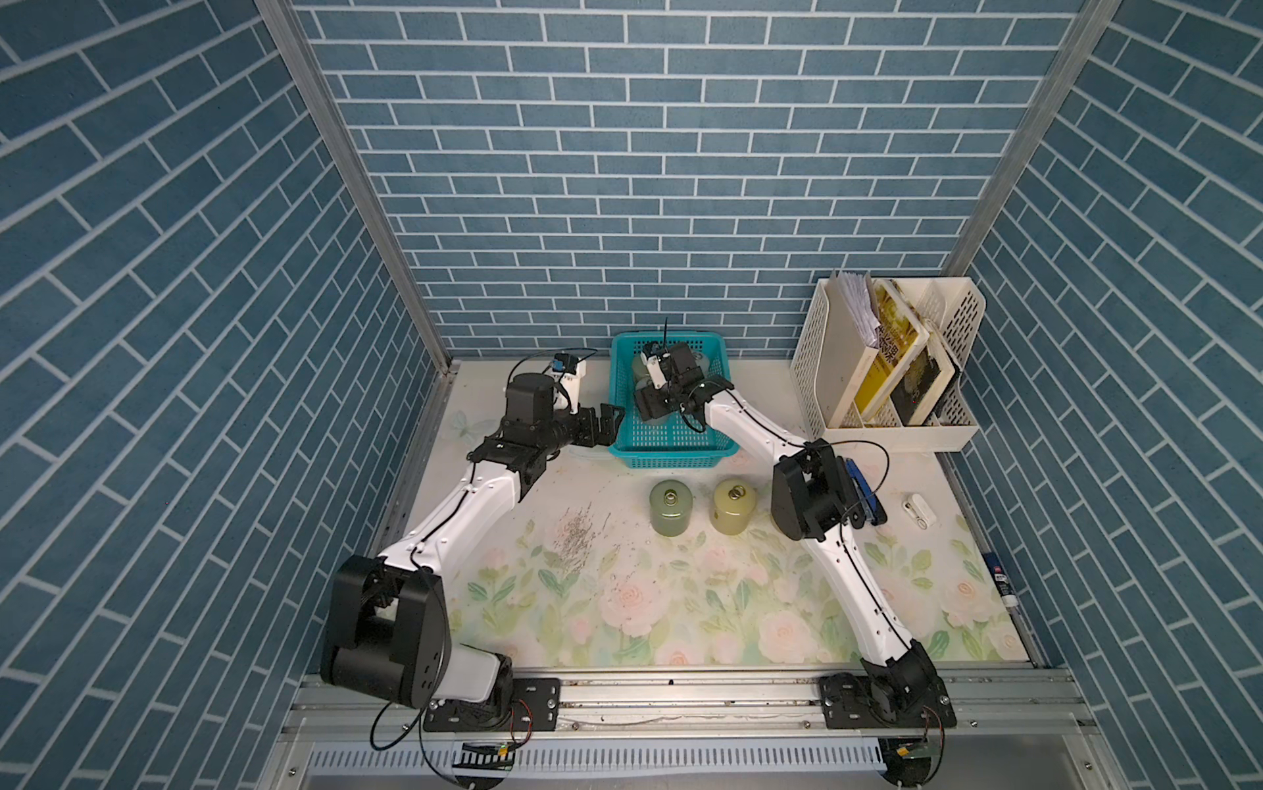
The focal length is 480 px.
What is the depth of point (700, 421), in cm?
82.4
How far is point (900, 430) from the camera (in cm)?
101.2
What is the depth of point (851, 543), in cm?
68.7
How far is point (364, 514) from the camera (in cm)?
94.9
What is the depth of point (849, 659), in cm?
80.2
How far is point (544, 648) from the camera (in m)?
0.811
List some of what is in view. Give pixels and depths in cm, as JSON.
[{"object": "yellow green tea canister", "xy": [670, 499], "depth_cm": 88.4}, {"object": "olive green tea canister", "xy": [731, 512], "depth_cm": 88.7}, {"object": "white perforated file holder", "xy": [877, 363], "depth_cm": 101.6}, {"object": "white fabric butterfly", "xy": [458, 420], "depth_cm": 112.1}, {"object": "yellow book", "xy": [902, 333], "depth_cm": 94.5}, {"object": "black book", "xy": [919, 388], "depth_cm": 100.3}]
